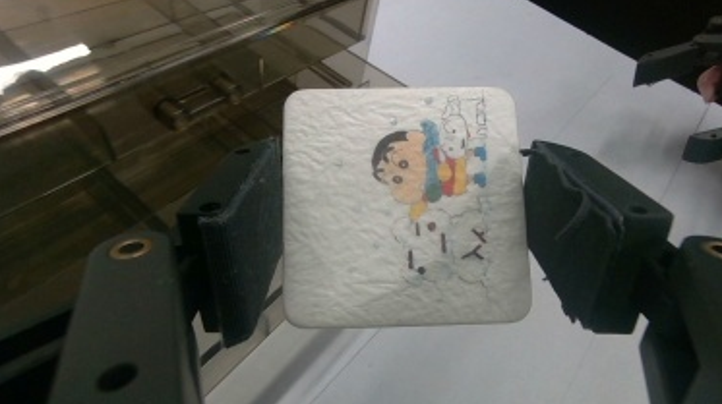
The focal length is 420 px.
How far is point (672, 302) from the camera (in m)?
0.069
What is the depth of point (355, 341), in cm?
20.9
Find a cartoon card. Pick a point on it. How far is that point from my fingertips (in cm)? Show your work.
Where the fingertips would meet: pixel (394, 192), depth ~ 10.8 cm
Cartoon card: pixel (405, 227), depth ~ 10.6 cm
Forward = object depth - fingertip depth = 10.6 - 10.8 = -0.2 cm
Right of the fingertips ~ 0.3 cm
Down from the fingertips ~ 0.9 cm
Straight-line distance = sqrt(forward**2 + right**2 + down**2) = sqrt((-0.2)**2 + 0.3**2 + 0.9**2) = 1.0 cm
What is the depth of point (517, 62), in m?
0.407
